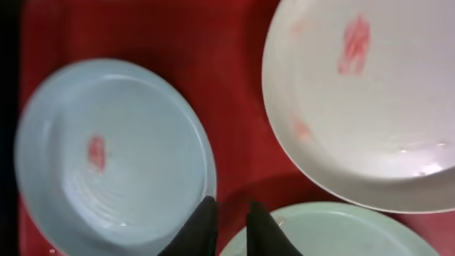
**Question:** 5.5 centimetres forward along the gripper axis — would that still leave it short of the white plate @ [115, 169]? Return a boolean.
**Answer:** True

**Question:** Lateral offset, tool tip to the white plate @ [115, 169]? Spell it out.
**Answer:** Left: eleven centimetres

